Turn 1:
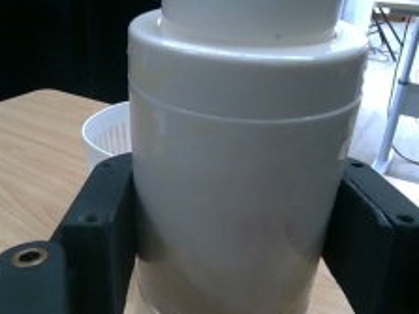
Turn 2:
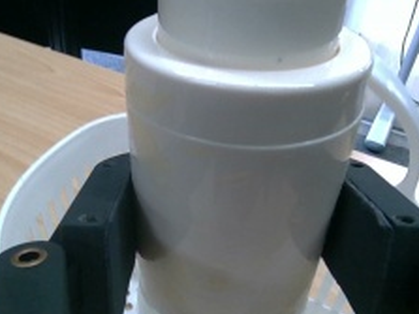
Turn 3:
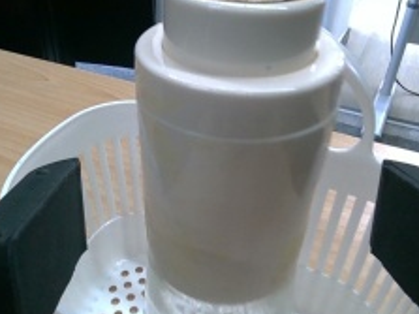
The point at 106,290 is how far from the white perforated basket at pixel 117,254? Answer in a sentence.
The straight-line distance between the white perforated basket at pixel 117,254 and the point at 106,290 is 0.021 meters.
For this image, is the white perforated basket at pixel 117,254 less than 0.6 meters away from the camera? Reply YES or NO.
YES.
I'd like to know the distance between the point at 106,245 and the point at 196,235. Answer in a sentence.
From the point at 106,245 to the point at 196,235 it is 0.146 meters.
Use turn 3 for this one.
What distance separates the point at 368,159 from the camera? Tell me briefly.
The depth of the point at 368,159 is 0.165 meters.
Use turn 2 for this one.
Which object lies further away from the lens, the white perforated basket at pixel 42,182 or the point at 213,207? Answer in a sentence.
As for the white perforated basket at pixel 42,182 and the point at 213,207, the farther away is the white perforated basket at pixel 42,182.
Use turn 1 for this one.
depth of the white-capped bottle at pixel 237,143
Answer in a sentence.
The camera is separated from the white-capped bottle at pixel 237,143 by 0.064 meters.
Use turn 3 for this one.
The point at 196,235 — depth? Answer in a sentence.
The point at 196,235 lies at roughly 0.096 meters from the camera.
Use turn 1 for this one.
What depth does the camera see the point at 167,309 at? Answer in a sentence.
From the lens, the point at 167,309 is about 0.084 meters away.
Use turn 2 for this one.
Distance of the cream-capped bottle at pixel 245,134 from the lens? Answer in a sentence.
The cream-capped bottle at pixel 245,134 sits 0.063 meters from the camera.
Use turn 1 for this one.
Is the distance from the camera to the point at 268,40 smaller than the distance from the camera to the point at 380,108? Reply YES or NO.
YES.
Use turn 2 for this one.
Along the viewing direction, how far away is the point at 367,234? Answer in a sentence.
The z-distance from the camera to the point at 367,234 is 0.077 meters.
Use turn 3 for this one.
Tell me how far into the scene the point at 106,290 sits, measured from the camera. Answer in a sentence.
The estimated depth of the point at 106,290 from the camera is 0.223 meters.
